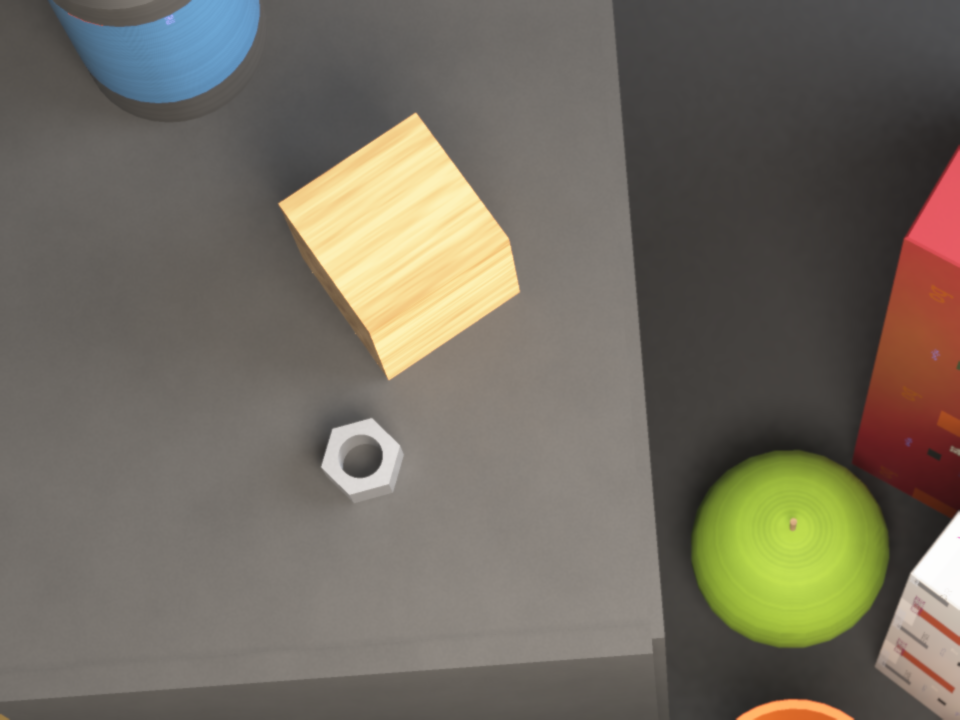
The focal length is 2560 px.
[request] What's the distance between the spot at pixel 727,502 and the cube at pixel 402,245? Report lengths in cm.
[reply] 32.3
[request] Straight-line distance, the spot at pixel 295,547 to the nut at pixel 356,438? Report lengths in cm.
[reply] 3.4
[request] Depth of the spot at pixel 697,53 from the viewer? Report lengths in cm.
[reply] 108.8
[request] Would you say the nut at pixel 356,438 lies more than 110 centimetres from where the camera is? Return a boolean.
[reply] false
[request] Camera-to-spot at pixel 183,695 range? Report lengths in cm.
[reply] 70.4
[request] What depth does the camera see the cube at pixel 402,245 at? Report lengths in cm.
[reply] 67.8
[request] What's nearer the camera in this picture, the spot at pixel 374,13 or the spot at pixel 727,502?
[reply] spot at pixel 374,13
